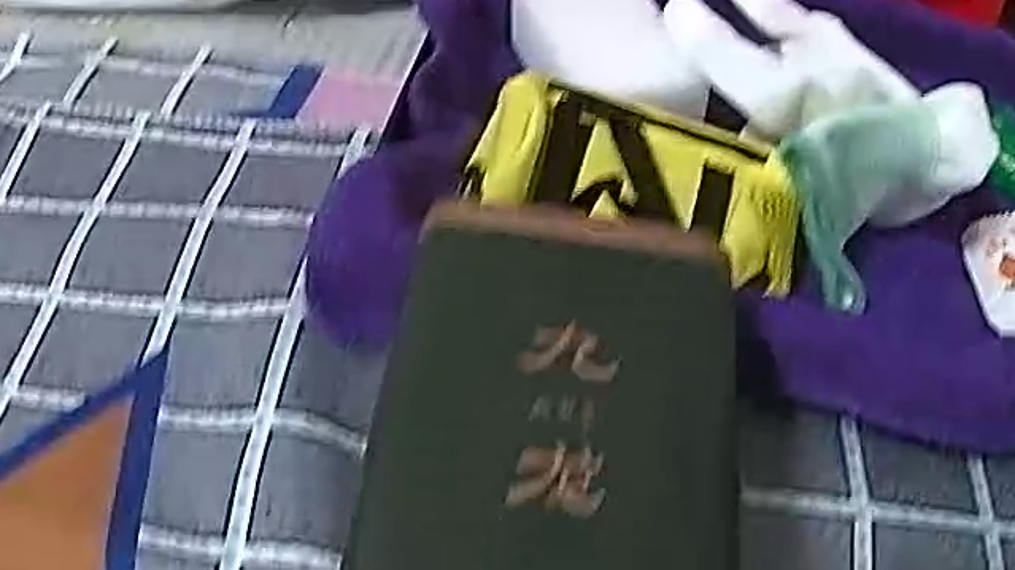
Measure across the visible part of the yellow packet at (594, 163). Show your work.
True span ≈ 10.2 cm
Opposite edges: (484, 127), (799, 232)
Span in pixels = sqrt((799 - 484)^2 + (232 - 127)^2) = 332 px
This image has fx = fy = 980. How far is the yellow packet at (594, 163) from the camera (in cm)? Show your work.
Depth = focal length * true span / span in pixels = 980 * 10.2 / 332 = 30.1 cm
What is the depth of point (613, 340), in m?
0.22
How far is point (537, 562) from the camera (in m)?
0.18
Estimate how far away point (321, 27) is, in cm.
36.6
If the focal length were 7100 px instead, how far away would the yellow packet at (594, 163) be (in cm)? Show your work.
Depth = focal length * true span / span in pixels = 7100 * 10.2 / 332 = 218.1 cm
